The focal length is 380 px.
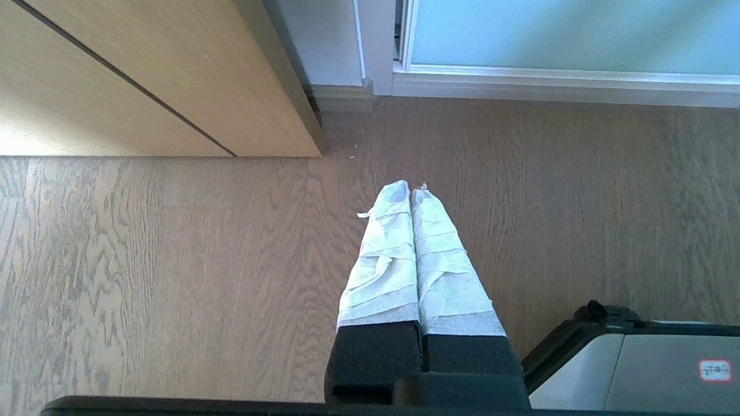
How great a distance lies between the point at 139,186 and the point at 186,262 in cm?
16.4

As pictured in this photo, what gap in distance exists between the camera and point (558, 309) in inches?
25.05

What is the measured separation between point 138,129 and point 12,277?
403 millimetres

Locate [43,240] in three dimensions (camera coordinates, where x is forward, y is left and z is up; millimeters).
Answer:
(663, 585, -48)

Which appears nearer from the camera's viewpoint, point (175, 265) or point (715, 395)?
point (715, 395)

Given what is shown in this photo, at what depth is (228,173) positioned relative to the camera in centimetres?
67.4

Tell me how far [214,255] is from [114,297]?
18.9 centimetres

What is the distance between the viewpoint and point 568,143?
0.676 metres

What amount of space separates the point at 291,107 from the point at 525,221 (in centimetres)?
44.5

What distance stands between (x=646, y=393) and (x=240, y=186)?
0.637m

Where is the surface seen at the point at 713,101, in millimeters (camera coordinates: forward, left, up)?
(666, -612, 199)

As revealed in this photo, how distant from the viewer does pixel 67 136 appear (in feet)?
1.845

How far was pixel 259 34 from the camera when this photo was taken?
0.321 metres

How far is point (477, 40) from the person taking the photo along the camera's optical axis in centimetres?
53.3

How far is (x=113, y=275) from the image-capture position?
2.145 feet

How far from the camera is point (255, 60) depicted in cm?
34.1

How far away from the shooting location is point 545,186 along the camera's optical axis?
666 millimetres

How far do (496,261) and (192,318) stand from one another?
0.533m

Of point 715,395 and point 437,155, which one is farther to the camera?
point 437,155

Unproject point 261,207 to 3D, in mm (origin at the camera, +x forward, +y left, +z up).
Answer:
(666, 194, 10)
